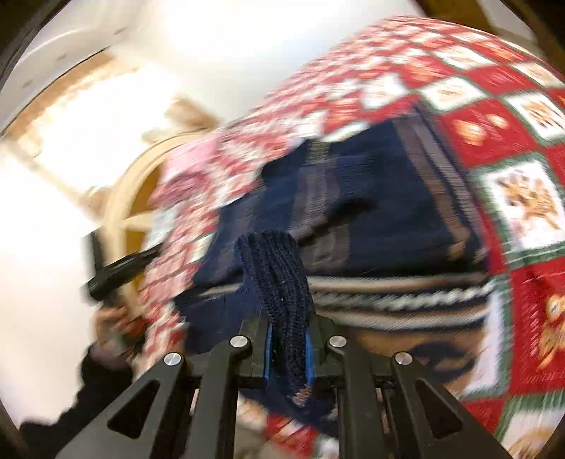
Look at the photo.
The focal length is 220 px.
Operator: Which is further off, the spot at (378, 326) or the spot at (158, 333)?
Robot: I'd go with the spot at (158, 333).
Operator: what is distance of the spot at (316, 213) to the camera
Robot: 241 mm from the camera.
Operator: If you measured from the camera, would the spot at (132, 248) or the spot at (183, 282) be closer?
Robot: The spot at (183, 282) is nearer.
